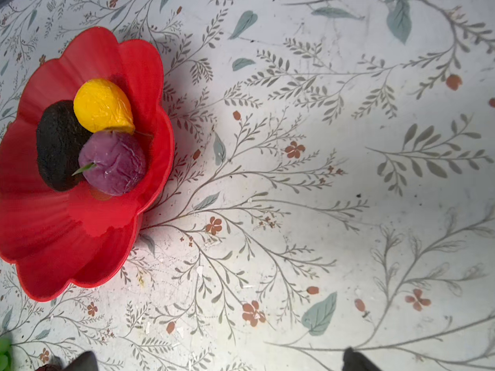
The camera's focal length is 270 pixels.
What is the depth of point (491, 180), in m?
0.159
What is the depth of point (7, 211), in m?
0.302
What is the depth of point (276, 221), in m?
0.212
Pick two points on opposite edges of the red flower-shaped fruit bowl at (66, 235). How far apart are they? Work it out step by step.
True size ≈ 24.6 cm
Edge pixels: (27, 294), (135, 39)
Apparent size = √((135 - 27)² + (294 - 39)²) = 277 px
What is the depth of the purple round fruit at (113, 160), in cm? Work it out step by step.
True size ≈ 5.6 cm
Edge pixels: (90, 184), (135, 139)
Apparent size = √((135 - 90)² + (184 - 139)²) = 64 px
Depth = focal length · true size / apparent size = 270 · 5.6 / 64 = 23.6 cm
